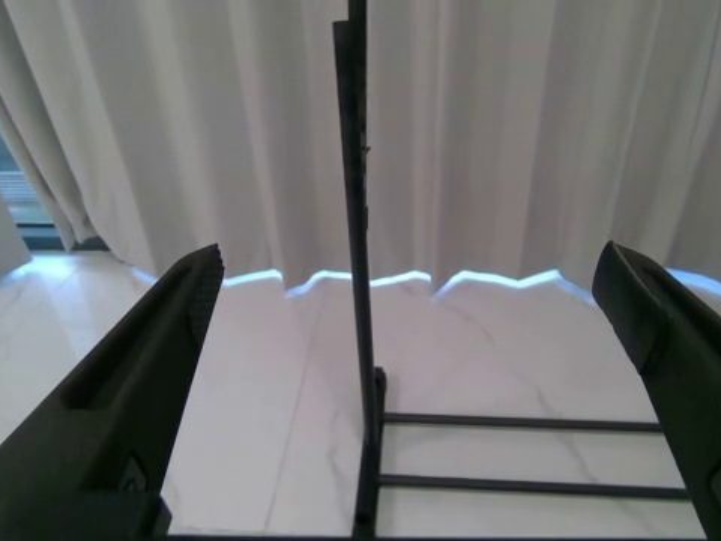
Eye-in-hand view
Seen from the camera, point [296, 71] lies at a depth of 1149 mm.
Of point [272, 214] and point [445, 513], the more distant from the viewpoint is point [272, 214].
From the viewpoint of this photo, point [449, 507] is 836 mm away.
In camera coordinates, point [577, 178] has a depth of 1222 mm.
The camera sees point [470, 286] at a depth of 1388 mm.
